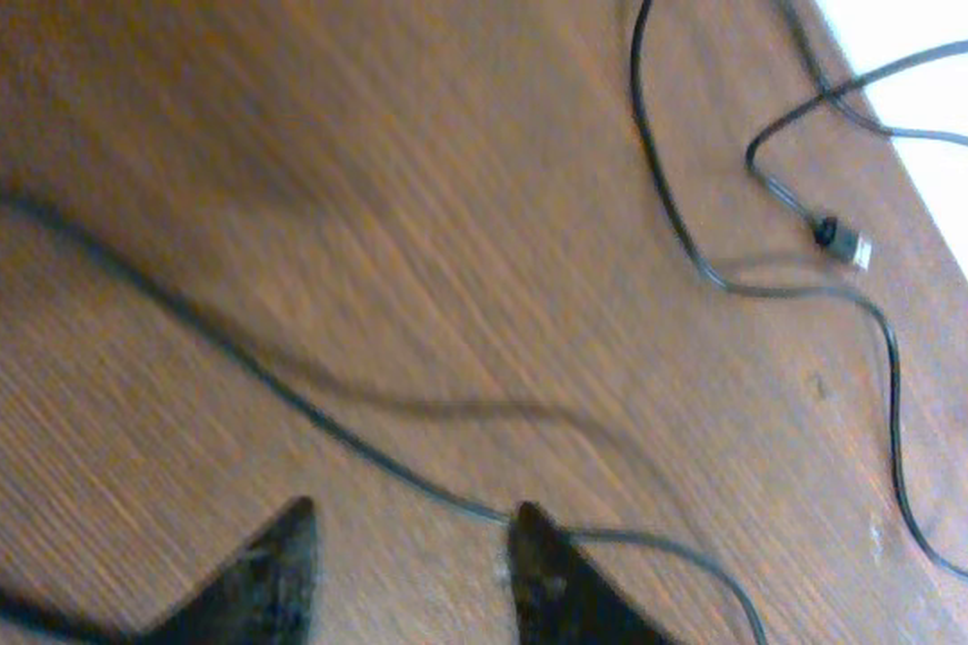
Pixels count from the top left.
the small plug left/right from fingers ... 18.3 cm right.
the small plug depth along approach from the jaw tips ... 17.3 cm.
